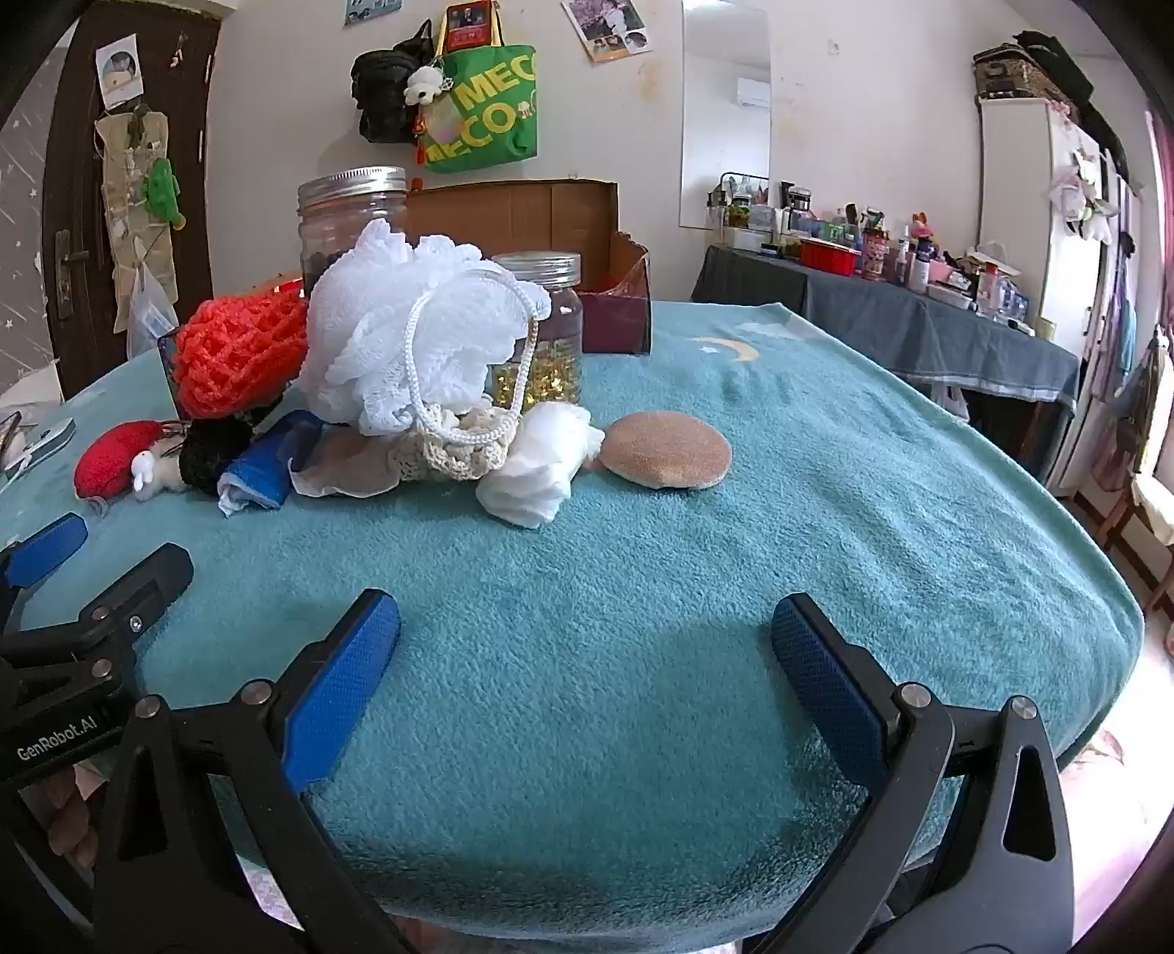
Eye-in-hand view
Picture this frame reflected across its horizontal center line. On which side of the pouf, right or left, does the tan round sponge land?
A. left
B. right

B.

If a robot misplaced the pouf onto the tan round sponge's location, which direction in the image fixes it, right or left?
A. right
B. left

B.

